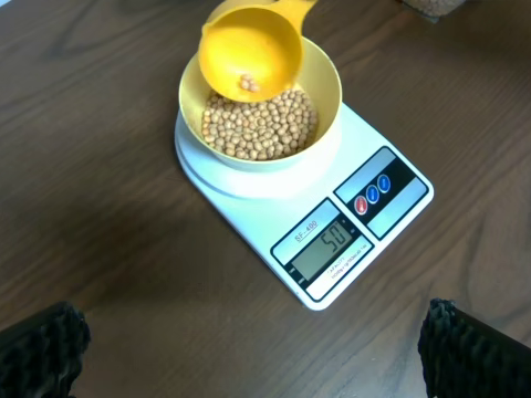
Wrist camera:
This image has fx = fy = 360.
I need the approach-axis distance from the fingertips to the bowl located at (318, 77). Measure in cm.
23 centimetres

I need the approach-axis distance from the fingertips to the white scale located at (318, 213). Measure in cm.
19 centimetres

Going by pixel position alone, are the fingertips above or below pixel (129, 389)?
above

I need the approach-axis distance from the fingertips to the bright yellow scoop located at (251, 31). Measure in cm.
18 centimetres

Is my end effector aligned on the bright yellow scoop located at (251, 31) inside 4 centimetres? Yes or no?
no

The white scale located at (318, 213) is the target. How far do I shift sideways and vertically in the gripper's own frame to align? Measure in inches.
right: 2 inches and down: 3 inches

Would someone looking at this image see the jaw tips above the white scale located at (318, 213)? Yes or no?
no

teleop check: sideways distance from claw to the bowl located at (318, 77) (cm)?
right: 5 centimetres

